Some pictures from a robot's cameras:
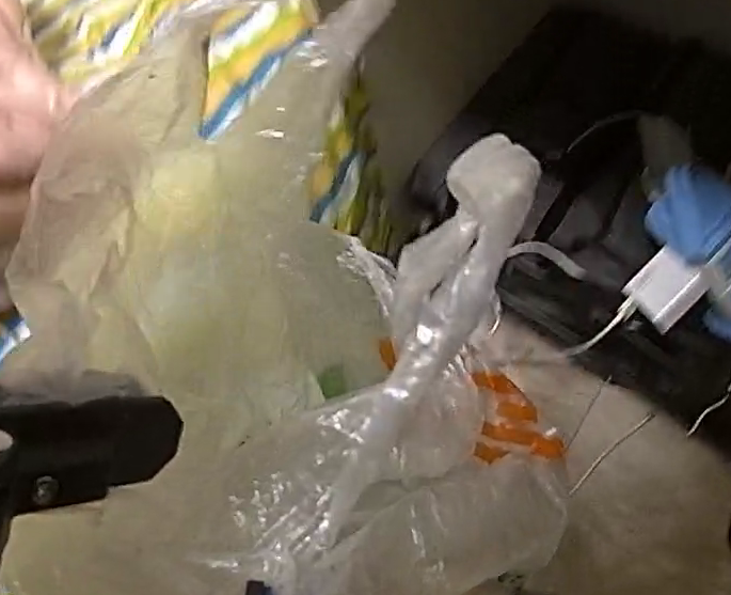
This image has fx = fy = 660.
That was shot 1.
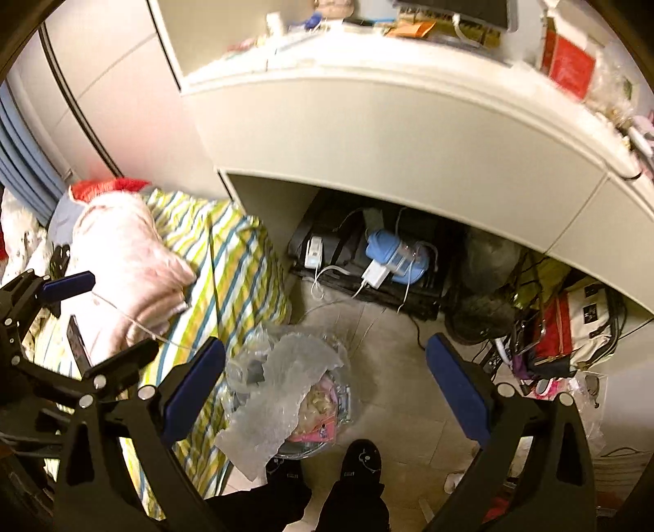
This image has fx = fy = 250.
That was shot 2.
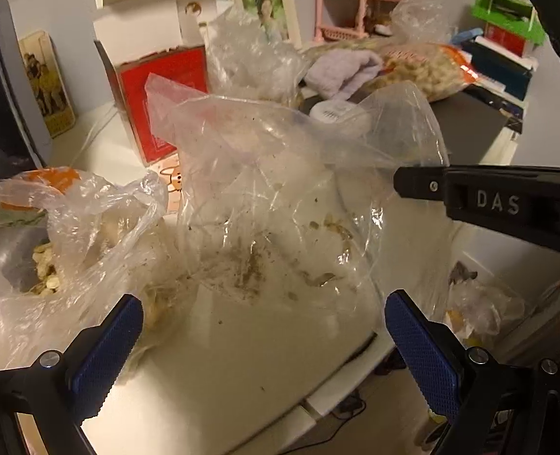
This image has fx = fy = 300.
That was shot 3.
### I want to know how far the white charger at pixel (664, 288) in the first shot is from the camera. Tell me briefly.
The depth is 0.556 meters.

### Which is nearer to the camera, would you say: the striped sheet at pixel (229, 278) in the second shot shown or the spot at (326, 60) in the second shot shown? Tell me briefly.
Should be the spot at (326, 60) in the second shot shown.

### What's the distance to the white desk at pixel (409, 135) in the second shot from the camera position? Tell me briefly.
I'd estimate 0.230 meters.

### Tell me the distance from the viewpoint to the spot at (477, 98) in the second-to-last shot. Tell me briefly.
0.160 meters from the camera.

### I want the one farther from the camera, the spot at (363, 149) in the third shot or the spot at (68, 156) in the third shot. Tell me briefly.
My answer is the spot at (68, 156) in the third shot.

